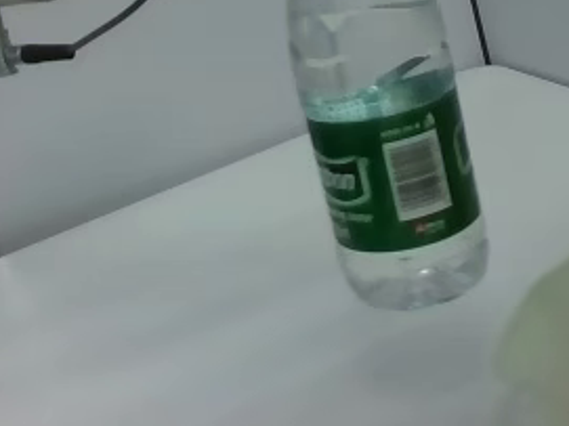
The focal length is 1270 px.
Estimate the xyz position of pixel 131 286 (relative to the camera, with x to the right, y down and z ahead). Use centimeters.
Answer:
(-9.4, 4.5, 79.6)

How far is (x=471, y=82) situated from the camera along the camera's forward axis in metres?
0.969

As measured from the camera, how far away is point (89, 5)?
881 millimetres

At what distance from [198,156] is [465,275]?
1.533ft

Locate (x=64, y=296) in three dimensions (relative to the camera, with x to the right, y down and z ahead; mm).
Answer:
(-137, 52, 806)

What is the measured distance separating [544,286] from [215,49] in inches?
17.70

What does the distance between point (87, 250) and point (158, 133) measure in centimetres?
11.1

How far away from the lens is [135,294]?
78.1 cm

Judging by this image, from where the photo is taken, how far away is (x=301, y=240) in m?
0.789

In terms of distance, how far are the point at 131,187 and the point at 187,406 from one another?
12.70 inches

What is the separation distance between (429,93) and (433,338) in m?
0.197

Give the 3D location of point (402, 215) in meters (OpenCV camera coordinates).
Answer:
(0.045, 0.001, 0.486)

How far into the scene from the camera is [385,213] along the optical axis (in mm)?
487

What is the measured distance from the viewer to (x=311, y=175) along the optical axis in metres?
0.885

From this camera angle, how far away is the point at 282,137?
0.965 metres

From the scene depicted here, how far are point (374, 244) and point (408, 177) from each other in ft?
0.106

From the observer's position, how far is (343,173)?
48.7cm

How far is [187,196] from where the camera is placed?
35.86 inches
